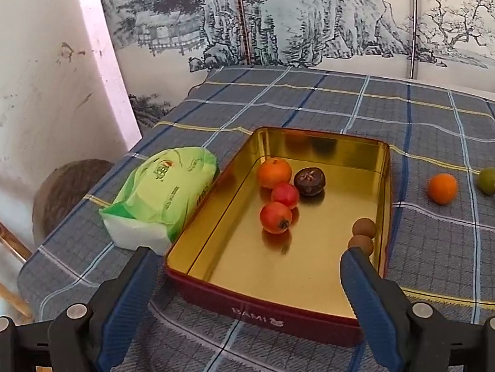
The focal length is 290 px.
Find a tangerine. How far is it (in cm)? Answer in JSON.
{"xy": [442, 186], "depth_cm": 28.7}
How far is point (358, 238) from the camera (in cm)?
26.0
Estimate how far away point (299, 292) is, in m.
0.248
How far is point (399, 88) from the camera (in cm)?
58.1
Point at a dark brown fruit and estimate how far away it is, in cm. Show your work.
Position in the image: (310, 179)
Opposite edges: (293, 181), (325, 181)
Size in pixels = 325 − 293 = 32 px
Real size ≈ 3.8 cm
Distance from the camera = focal length × real size ÷ size in pixels = 290 × 3.8 ÷ 32 = 34.4 cm
